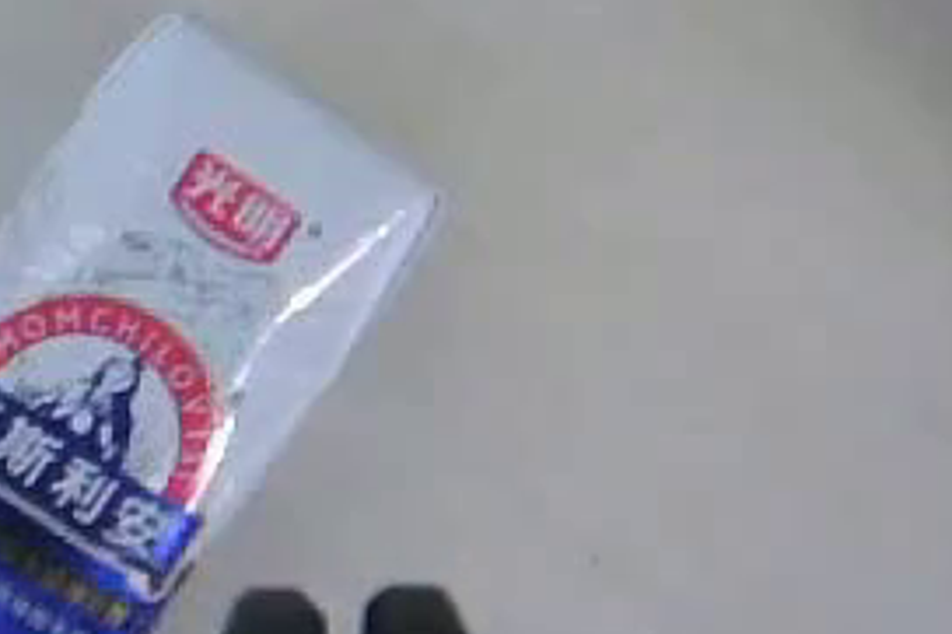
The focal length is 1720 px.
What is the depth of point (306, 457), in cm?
27.9
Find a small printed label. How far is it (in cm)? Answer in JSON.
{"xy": [250, 218], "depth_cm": 23.1}
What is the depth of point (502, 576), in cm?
28.4
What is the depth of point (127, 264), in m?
0.230
